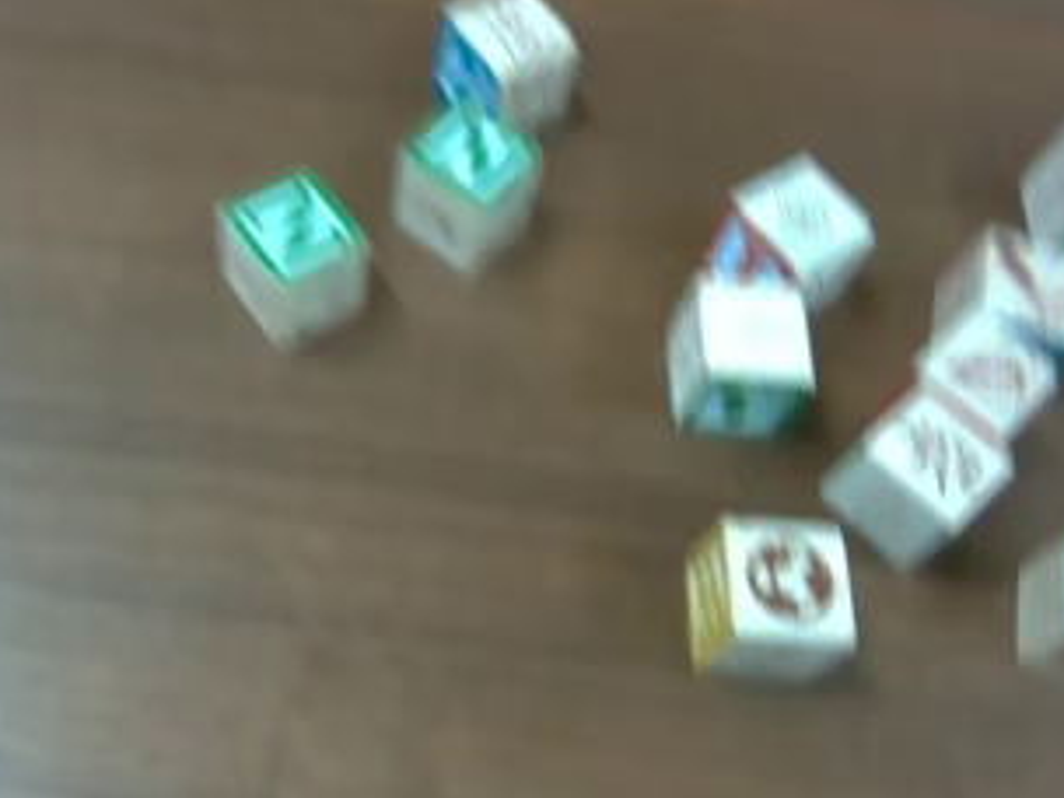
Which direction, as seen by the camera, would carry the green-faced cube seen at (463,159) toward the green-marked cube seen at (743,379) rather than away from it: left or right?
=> right
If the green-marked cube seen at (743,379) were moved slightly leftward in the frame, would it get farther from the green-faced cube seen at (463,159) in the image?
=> no
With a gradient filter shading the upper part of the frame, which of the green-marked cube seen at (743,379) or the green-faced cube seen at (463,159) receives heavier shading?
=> the green-faced cube
